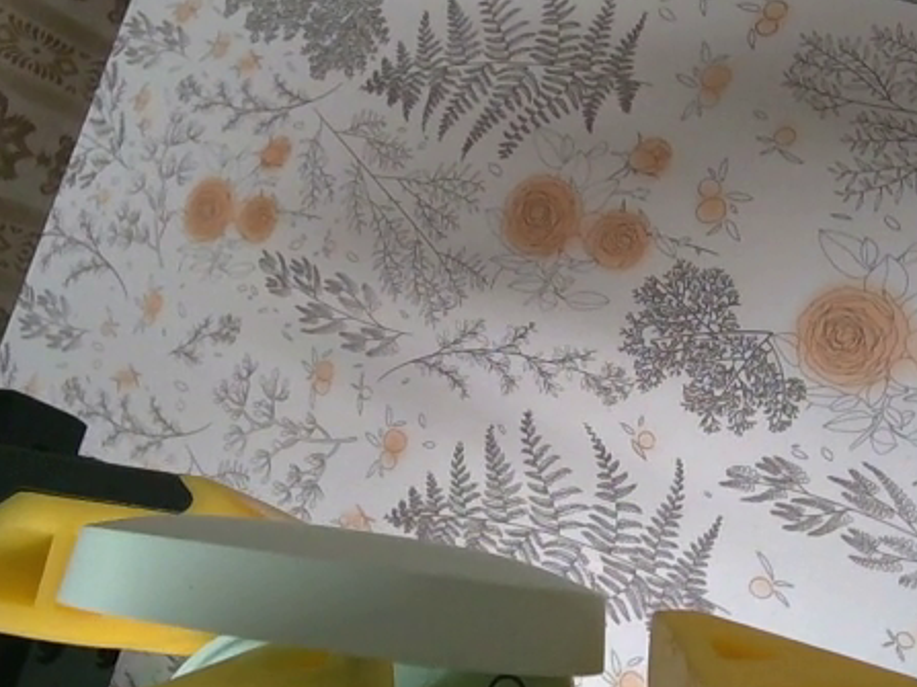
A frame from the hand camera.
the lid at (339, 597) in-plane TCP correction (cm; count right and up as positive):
-1.7, 2.0
